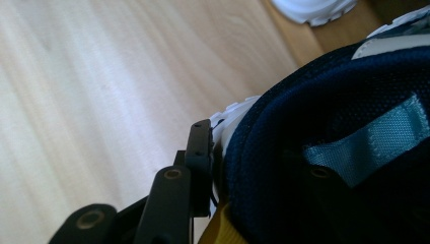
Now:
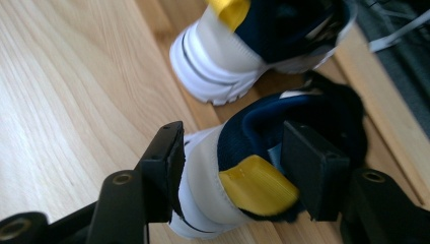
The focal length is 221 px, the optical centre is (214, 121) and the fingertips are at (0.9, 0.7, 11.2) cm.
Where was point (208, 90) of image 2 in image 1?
[306, 9]
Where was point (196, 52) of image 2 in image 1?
out of view
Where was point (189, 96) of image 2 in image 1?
[282, 18]
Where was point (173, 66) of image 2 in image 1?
out of view
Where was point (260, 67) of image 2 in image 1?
out of view
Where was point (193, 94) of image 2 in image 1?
[287, 15]
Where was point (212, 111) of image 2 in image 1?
[309, 34]
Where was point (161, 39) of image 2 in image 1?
out of view
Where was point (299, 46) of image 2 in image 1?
out of view
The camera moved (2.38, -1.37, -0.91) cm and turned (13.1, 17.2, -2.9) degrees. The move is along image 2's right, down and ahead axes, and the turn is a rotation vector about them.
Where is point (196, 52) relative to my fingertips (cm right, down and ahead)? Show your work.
Same point in image 1: out of view, so can't triangulate
Estimated depth ≈ 18.1 cm
Right of the camera = (x - centre x) * depth / focal length = (196 - 214) * 18.1 / 221 = -1.5 cm
Down from the camera = (y - centre y) * depth / focal length = (52 - 121) * 18.1 / 221 = -5.7 cm
From the fingertips = (right, down, depth) - fingertips = (-1.5, -5.7, 18.1) - (0.9, 0.7, 11.2) = (-2.4, -6.4, 6.9) cm
Would closing now pinch that exact spot? no
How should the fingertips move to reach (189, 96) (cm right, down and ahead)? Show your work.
Same point in image 1: (282, 18)
Lens distortion: small
Without the rotation = (282, 18) rotated by (-13.1, -17.2, 2.9) degrees = (214, 79)
Shift in x = 214 - 189 = 25 px
Pixels from centre = 214 - 214 = 0 px
Depth = (focal length * move right - pixels from centre * move ahead) / shift = (221 * 2.38 - 0 * (-0.91)) / 25 = (525.98 - 0) / 25 = 525.98 / 25 = 21.0 cm
Right of the camera = (x - centre x) * depth / focal length = (189 - 214) * 21.0 / 221 = -2.4 cm
Down from the camera = (y - centre y) * depth / focal length = (96 - 121) * 21.0 / 221 = -2.4 cm
From the fingertips = (right, down, depth) - fingertips = (-2.4, -2.4, 21.0) - (0.9, 0.7, 11.2) = (-3.3, -3.1, 9.8) cm
Would closing now pinch that exact spot? no
